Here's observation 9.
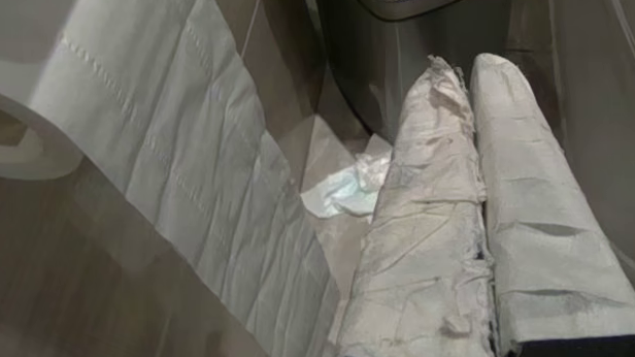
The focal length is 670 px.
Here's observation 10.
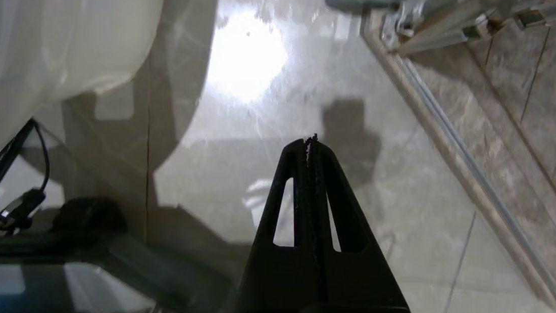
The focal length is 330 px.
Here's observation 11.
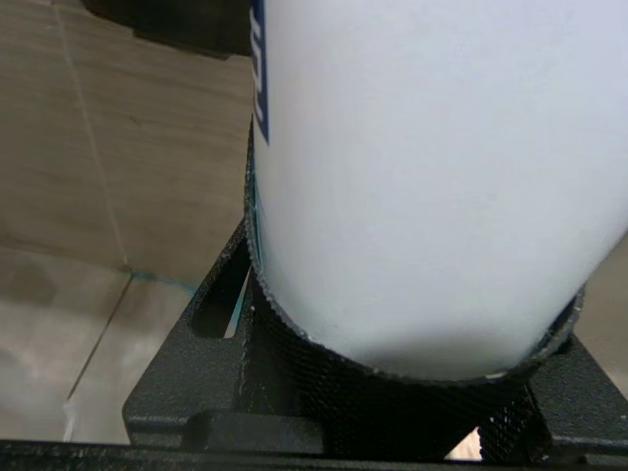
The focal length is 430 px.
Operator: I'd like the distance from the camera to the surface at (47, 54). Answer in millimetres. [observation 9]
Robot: 202 mm.
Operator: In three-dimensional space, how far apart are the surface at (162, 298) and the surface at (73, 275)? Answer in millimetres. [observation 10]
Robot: 108 mm.
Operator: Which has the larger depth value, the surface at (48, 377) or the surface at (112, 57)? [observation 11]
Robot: The surface at (48, 377).
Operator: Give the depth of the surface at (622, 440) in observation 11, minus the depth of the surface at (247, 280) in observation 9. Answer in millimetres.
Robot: -322 mm.
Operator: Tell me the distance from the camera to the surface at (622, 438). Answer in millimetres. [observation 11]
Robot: 68 mm.
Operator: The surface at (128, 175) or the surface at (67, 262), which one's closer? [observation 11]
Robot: The surface at (128, 175).
